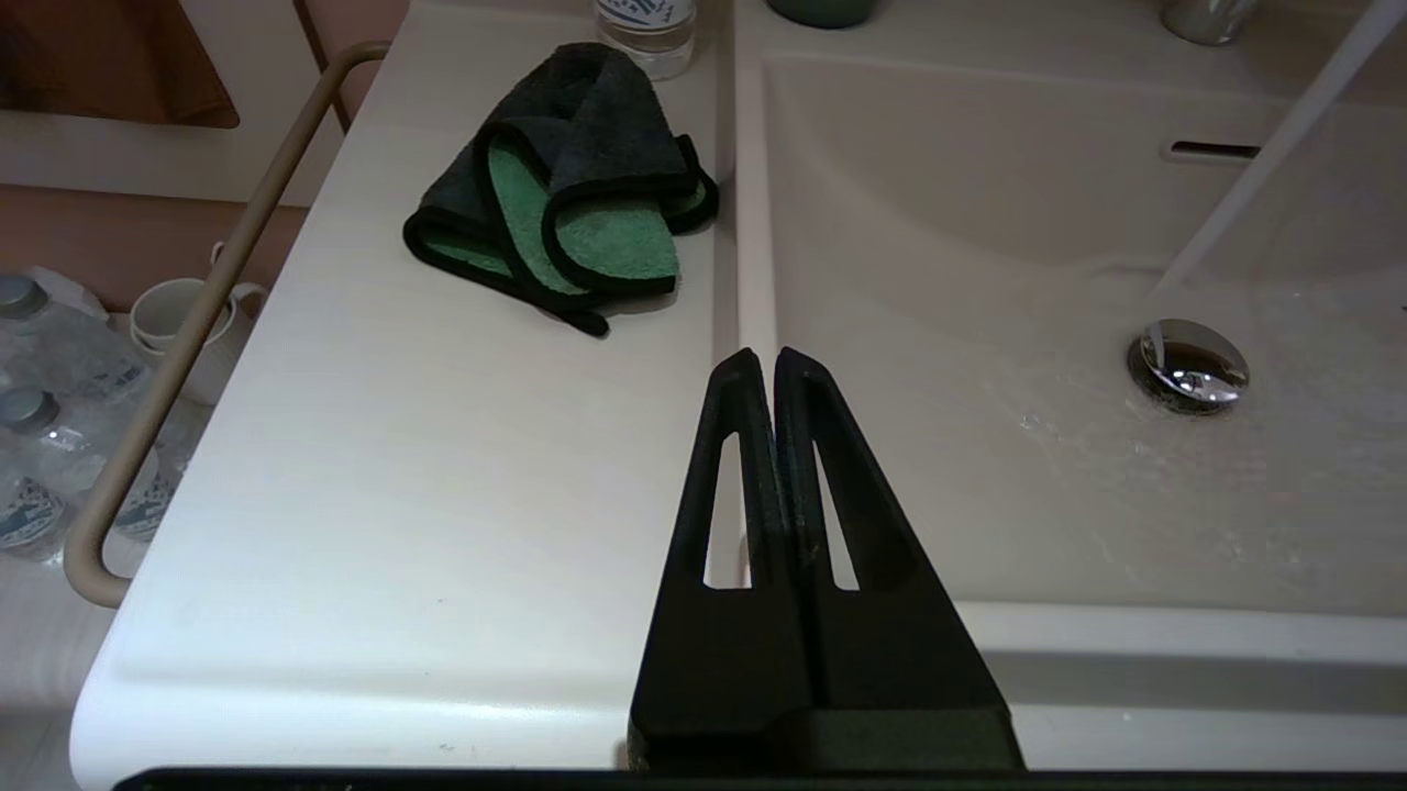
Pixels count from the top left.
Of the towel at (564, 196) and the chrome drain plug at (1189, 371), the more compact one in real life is the chrome drain plug.
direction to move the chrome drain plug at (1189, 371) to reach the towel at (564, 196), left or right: left
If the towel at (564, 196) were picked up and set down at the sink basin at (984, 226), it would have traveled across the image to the right.
